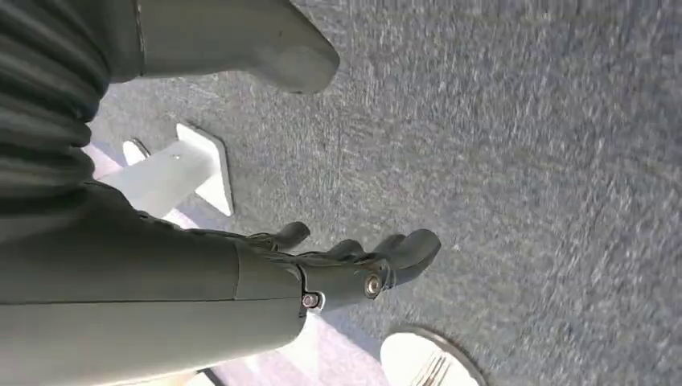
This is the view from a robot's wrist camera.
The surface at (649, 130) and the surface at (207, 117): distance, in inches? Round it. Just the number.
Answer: 49
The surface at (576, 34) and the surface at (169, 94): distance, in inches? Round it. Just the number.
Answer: 56
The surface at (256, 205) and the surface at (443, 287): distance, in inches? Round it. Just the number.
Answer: 30
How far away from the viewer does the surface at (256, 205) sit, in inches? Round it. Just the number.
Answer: 52
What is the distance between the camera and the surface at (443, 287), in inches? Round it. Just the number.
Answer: 33
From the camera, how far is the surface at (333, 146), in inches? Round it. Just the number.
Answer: 35
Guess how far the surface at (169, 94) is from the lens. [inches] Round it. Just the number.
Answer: 56
